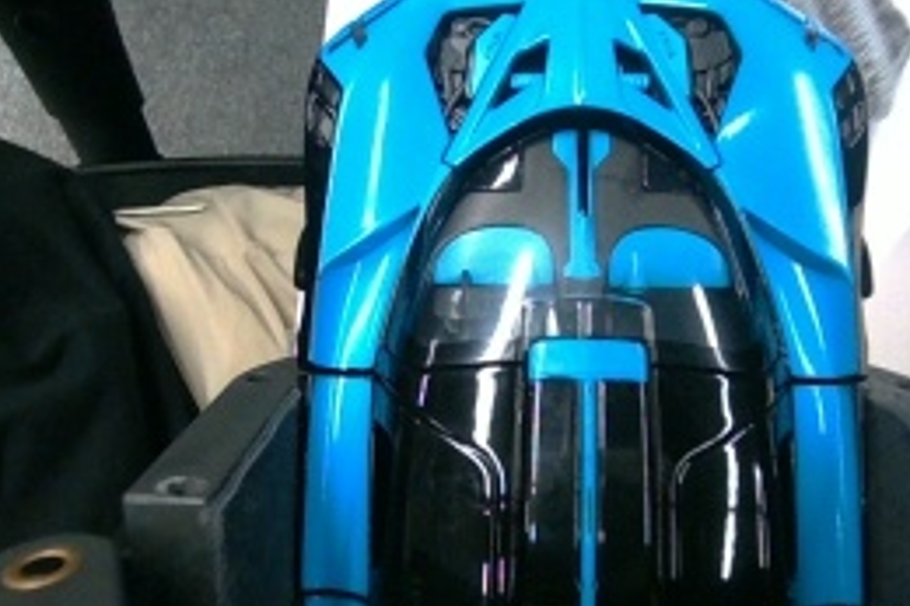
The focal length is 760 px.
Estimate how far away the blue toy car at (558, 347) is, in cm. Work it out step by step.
True size ~ 6.0 cm
Endpoints: (303, 350), (859, 345)
Size in the image = sqrt((859 - 303)**2 + (350 - 345)**2) = 556 px
Distance = focal length * true size / size in the image = 760 * 6.0 / 556 = 8.2 cm
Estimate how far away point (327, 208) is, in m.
0.085
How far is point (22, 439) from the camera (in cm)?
29.7
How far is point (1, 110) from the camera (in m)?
1.044
